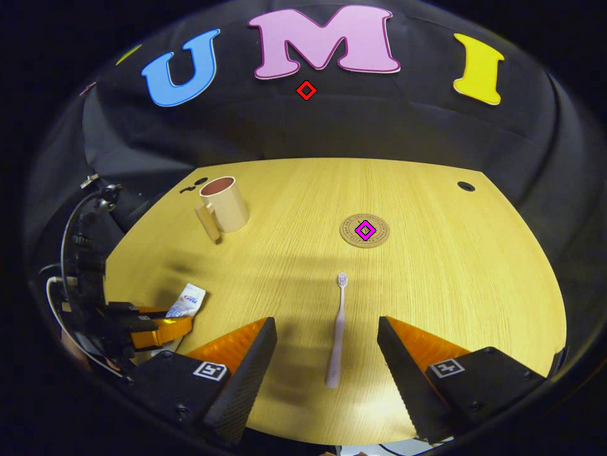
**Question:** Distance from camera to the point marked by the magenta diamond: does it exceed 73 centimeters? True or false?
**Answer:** false

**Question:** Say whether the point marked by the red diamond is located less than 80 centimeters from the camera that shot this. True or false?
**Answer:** true

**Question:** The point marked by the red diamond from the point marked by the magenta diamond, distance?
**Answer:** 43.5 centimeters

